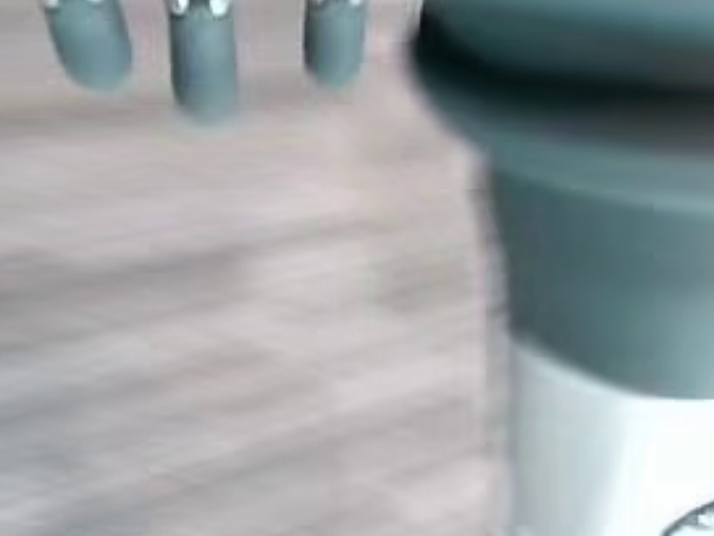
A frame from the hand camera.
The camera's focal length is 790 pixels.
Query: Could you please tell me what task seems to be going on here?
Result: Unclear from this blurry view
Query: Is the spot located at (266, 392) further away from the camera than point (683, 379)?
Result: yes
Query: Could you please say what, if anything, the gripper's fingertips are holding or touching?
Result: The visible fingertips do not appear to be holding or touching anything.
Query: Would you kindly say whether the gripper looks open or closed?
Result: Open, with fingertips apart
